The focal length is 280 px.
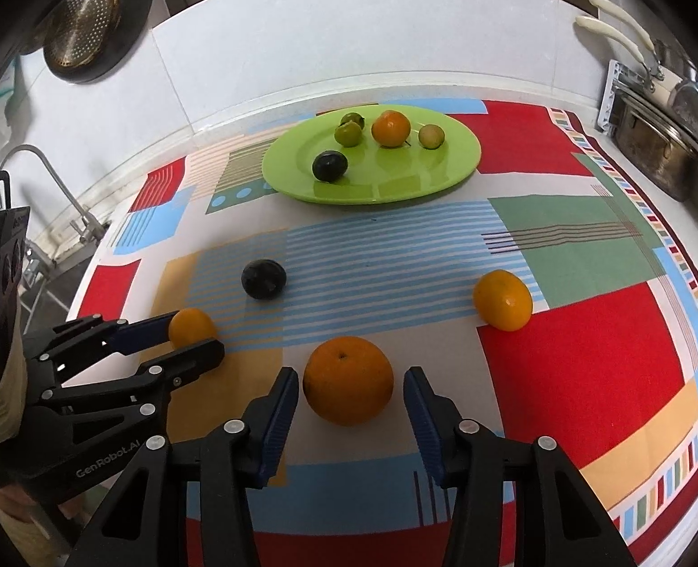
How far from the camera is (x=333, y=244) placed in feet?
0.648

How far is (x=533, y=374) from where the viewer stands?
0.122m

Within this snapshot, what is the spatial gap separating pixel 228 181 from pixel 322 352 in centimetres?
26.0

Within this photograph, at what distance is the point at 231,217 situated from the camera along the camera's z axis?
241mm

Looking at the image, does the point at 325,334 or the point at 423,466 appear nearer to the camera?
the point at 423,466

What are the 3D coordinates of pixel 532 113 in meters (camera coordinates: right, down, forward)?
(0.278, -0.267, 0.296)

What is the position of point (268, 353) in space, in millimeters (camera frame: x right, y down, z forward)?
(-48, 41, 155)

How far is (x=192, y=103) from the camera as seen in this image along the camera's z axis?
293mm

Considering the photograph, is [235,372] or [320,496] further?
[235,372]

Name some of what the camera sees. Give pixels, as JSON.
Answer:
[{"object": "tap", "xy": [53, 179]}, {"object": "pan", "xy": [83, 29]}]

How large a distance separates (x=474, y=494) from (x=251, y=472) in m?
0.057

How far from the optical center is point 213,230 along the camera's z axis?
0.235m

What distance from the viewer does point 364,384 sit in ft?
0.346

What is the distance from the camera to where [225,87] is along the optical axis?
288 mm

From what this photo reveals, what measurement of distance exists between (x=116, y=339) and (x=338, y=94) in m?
0.368

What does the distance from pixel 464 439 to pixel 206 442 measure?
0.075 m

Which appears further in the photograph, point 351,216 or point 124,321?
point 351,216

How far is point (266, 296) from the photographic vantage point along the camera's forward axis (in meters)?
0.168
